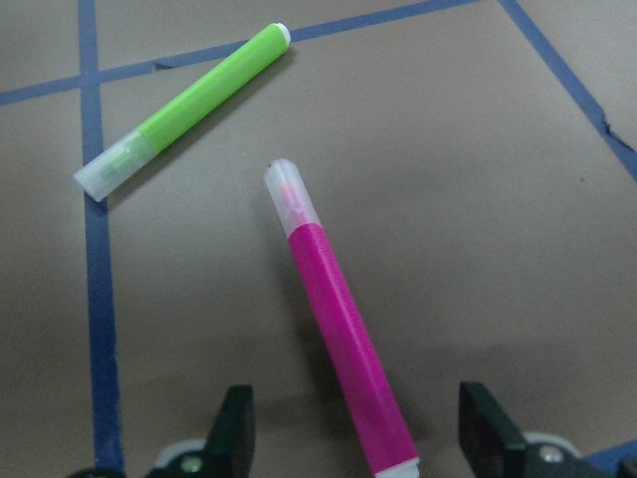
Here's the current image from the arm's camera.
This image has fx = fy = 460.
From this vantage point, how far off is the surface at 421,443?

158 mm

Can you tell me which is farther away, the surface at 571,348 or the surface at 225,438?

the surface at 571,348

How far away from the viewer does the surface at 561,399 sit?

162 mm

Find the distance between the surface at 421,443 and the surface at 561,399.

52 mm

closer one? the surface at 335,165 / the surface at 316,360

the surface at 316,360

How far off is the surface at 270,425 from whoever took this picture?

163 mm

